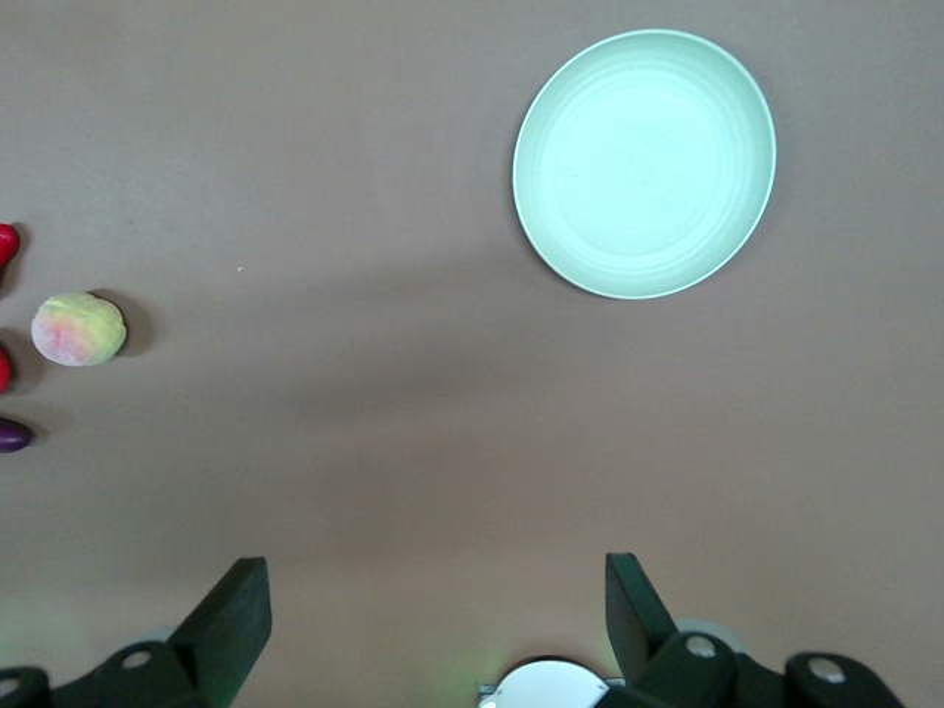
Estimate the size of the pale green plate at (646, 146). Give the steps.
Actual size ≈ 22.4 cm
Opposite edges: (644, 31), (644, 297)
Apparent size = 297 - 31 = 266 px
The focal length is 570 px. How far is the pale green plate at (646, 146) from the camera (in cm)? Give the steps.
Distance from the camera = focal length × actual size / apparent size = 570 × 22.4 / 266 = 48.0 cm
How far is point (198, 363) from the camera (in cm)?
61.8
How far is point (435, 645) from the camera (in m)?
0.702
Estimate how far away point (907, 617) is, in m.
0.628
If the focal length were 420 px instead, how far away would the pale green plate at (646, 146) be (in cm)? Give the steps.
Distance from the camera = focal length × actual size / apparent size = 420 × 22.4 / 266 = 35.4 cm
